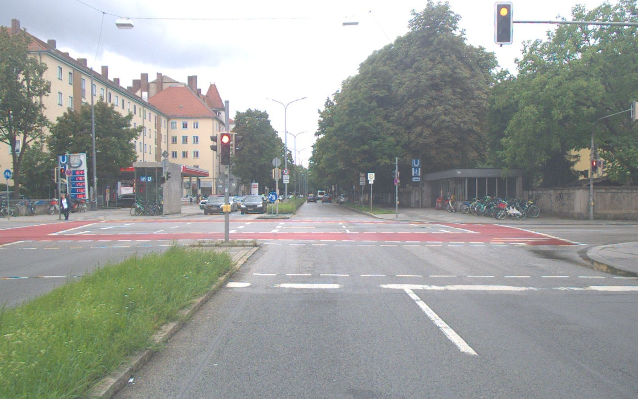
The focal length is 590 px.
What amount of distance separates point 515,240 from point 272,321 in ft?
47.4

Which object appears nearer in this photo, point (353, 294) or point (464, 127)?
point (353, 294)

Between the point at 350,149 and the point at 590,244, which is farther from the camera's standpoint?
the point at 350,149

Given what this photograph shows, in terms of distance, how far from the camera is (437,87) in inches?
2287

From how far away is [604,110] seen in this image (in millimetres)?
34472

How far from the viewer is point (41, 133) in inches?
2072

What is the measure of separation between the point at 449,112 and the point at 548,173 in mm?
14094

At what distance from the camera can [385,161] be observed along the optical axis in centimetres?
5340

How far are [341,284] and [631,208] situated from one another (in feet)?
98.8

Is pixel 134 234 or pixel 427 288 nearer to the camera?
pixel 427 288

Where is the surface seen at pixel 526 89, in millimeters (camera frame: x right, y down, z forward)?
(12713, -6419, 35888)

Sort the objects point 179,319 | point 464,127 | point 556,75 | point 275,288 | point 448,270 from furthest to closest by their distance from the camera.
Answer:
point 464,127 > point 556,75 > point 448,270 > point 275,288 > point 179,319

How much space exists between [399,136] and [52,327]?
5278cm

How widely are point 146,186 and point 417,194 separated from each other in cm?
2606

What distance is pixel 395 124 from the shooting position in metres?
57.3

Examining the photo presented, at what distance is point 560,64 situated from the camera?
33.8 meters

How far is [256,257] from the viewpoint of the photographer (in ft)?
45.9

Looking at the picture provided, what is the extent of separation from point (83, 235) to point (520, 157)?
2702cm

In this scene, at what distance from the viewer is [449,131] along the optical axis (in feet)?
175

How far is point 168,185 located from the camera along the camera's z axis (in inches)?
1750

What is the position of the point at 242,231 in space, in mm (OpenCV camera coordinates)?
(-3209, 1254, 24534)

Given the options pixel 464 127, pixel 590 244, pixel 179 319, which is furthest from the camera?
pixel 464 127

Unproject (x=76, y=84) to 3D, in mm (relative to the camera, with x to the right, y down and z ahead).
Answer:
(-29794, -13458, 72003)
